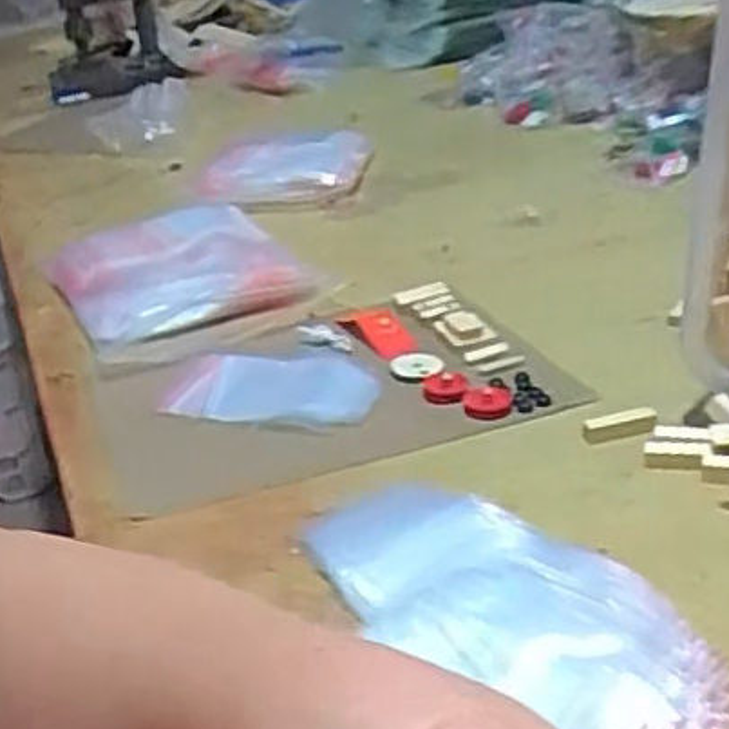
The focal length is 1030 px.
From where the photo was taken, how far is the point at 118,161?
1.38 m

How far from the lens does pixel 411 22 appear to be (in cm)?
175.5

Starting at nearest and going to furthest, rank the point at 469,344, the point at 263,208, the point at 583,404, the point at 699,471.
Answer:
the point at 699,471, the point at 583,404, the point at 469,344, the point at 263,208

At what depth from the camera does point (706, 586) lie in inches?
19.00

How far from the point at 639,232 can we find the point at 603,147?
34.2 cm

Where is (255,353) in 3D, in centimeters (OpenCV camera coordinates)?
(-7.9, -0.8, 74.3)

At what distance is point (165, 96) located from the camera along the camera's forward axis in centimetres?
130.8

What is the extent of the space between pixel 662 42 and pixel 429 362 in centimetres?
56.1

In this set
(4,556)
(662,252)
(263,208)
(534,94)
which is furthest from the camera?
(534,94)

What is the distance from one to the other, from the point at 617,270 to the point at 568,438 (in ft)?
0.88

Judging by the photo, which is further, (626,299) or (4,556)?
(626,299)

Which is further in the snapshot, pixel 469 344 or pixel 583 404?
pixel 469 344

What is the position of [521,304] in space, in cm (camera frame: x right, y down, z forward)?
(12.3, -4.7, 83.4)

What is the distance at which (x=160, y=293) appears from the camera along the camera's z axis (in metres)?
0.80

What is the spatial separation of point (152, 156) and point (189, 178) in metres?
0.07

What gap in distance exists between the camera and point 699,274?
598mm

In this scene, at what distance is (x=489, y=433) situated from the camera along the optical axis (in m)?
0.61

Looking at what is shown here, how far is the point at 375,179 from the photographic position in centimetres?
111.4

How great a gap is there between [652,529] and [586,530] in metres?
0.03

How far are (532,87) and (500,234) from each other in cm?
51.8

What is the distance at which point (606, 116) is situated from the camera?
4.013 ft

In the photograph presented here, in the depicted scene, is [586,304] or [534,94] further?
[534,94]

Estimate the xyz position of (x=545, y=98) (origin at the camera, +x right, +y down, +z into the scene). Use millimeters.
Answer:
(227, -337, 1347)
